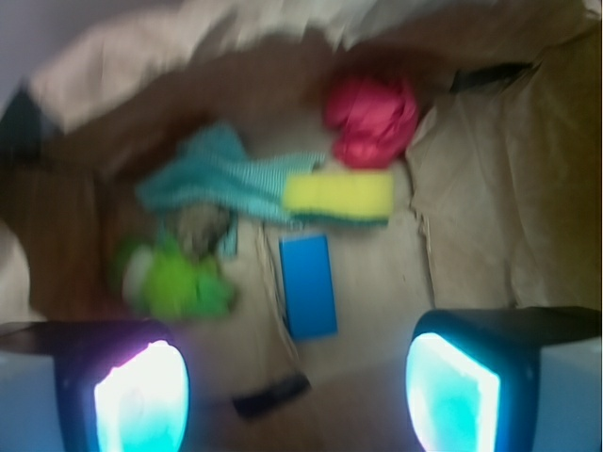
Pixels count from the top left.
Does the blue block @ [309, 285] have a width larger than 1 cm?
Yep.
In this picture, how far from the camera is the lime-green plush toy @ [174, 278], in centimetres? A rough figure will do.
18 cm.
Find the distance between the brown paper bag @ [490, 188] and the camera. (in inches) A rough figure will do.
8 in.
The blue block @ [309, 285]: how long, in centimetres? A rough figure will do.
6 cm.
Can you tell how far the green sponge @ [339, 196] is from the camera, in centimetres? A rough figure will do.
16 cm.
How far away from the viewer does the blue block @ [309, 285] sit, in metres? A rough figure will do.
0.19 m.
